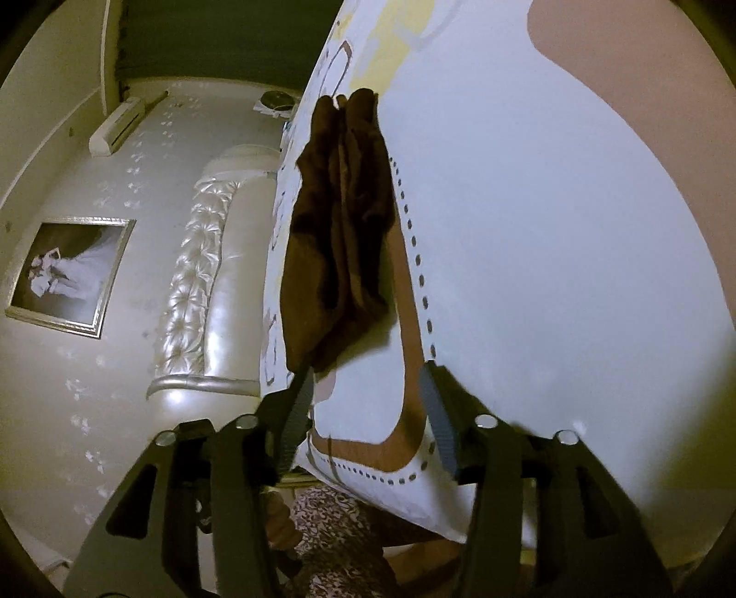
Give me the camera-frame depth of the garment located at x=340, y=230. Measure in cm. Close to 17.0 cm.
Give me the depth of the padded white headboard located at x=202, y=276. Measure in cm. Close to 121.0 cm.
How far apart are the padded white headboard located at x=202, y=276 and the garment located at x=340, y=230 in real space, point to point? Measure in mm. Roughly 1309 mm in a straight line.
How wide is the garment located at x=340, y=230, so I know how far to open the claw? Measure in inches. Around 2.5 in across.
